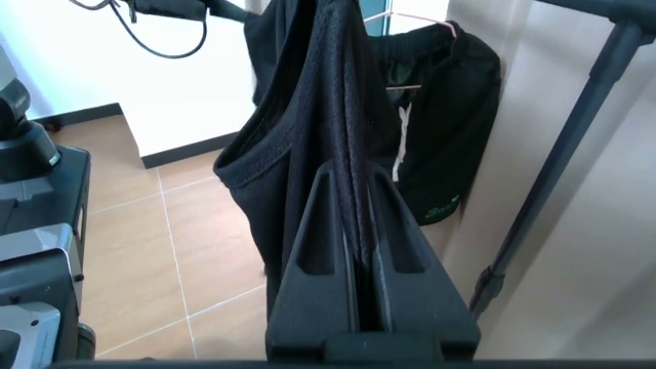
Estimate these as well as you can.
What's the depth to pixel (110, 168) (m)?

1.912

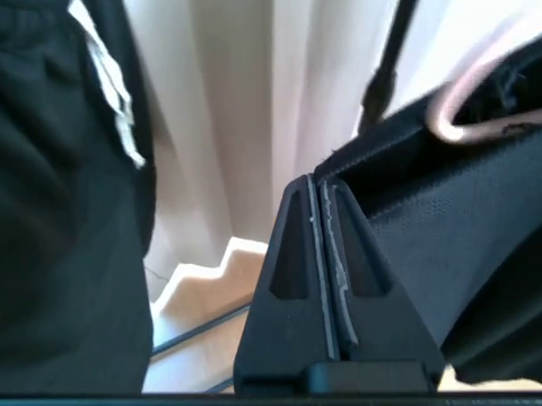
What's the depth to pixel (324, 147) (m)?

0.910

